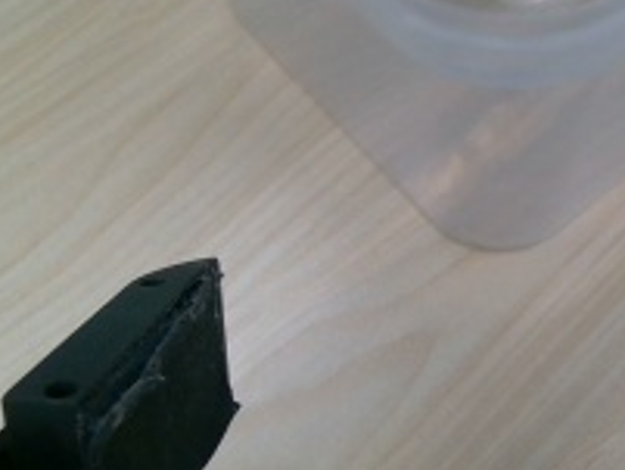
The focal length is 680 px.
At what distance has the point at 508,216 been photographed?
7.87 inches

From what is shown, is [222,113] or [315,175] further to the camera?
[222,113]

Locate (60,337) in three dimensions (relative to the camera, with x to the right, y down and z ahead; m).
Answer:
(-0.080, 0.033, 0.233)

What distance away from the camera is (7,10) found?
308mm

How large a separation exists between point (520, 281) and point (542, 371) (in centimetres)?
3.0

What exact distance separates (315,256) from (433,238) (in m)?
0.04

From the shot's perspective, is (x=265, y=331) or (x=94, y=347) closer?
(x=94, y=347)

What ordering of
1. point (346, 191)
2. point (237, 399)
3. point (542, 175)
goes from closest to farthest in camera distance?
1. point (542, 175)
2. point (237, 399)
3. point (346, 191)

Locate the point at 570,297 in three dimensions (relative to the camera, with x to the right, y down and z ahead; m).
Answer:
(0.080, 0.019, 0.201)

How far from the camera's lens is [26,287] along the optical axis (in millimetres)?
244

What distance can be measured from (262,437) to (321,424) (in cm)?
1.8

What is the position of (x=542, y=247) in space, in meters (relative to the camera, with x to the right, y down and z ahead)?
(0.074, 0.004, 0.210)

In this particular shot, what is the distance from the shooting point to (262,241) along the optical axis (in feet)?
0.77

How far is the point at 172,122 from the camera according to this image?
0.865 feet

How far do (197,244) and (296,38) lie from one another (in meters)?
0.08

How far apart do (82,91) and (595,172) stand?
0.638ft

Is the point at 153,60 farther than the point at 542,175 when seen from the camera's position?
Yes

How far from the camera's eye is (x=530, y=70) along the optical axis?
0.13m

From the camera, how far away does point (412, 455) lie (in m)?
0.19

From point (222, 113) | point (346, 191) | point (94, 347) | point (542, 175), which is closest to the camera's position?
point (94, 347)

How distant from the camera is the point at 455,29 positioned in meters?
0.13

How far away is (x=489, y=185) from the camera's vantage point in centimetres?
19.0

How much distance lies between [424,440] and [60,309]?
0.13 meters
